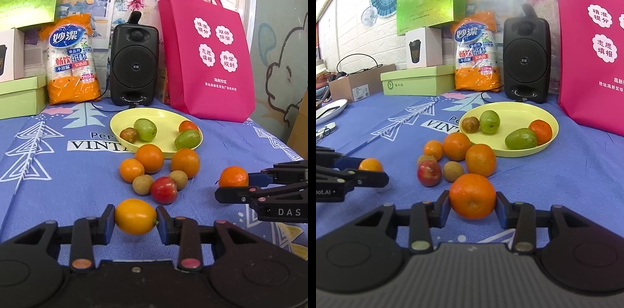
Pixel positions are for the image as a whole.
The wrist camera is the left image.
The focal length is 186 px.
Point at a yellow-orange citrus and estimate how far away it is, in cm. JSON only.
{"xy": [135, 216], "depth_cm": 13.2}
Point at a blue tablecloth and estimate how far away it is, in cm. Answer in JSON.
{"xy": [4, 174], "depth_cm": 21.7}
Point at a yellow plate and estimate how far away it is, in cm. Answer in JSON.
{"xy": [166, 117], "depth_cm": 42.5}
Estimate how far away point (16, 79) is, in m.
0.37
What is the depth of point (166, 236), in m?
0.10
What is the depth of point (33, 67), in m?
0.45
